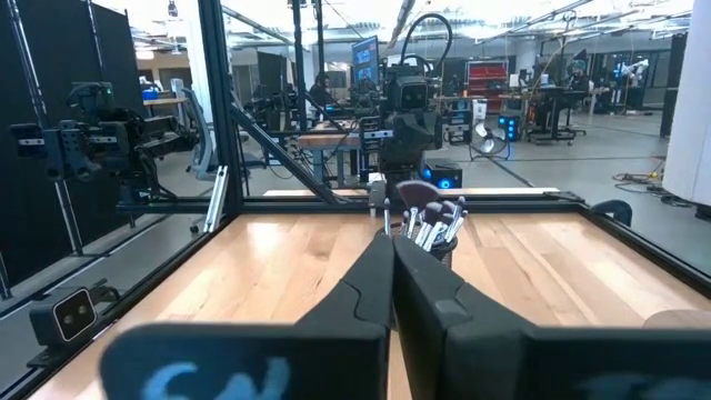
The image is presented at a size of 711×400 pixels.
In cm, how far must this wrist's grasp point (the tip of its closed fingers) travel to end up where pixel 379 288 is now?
3.6

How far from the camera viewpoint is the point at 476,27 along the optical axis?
4360 mm

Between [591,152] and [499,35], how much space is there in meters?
1.81

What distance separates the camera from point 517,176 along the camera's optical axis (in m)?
3.54

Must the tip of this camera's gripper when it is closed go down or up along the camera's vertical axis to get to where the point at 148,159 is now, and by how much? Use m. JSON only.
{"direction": "up", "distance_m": 0.107}

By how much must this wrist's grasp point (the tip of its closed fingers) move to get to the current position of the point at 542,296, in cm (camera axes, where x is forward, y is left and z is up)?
(35.1, -22.8, -10.1)

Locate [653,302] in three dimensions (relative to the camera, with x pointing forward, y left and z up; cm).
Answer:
(43.7, -36.3, -12.2)

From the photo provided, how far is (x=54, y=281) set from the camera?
206.8 centimetres

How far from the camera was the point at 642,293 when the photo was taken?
45.7 cm

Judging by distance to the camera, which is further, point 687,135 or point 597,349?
point 687,135

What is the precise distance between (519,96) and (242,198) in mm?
4699

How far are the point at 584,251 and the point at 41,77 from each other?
247.0cm

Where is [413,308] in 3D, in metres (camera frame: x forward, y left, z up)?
(0.079, -0.013, -0.023)

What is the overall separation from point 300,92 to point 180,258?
1895 millimetres

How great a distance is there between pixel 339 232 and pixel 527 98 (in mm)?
4784

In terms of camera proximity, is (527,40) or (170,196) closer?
(170,196)

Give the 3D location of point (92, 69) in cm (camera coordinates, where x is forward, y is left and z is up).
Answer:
(219.0, 160.6, 81.3)

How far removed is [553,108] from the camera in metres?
4.74

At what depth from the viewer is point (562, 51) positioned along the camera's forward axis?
4.54 m

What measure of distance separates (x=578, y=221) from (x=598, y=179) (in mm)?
3291

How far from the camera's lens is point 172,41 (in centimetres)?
423.5

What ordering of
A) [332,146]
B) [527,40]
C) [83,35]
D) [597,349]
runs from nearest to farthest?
[597,349] < [332,146] < [83,35] < [527,40]

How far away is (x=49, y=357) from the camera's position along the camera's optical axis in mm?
370

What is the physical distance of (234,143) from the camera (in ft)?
2.46

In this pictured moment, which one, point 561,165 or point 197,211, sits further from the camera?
point 561,165

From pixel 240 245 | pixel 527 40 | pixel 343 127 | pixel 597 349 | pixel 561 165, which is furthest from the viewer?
pixel 527 40

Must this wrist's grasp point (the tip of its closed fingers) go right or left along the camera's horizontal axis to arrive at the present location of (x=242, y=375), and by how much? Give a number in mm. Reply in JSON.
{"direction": "left", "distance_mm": 22}
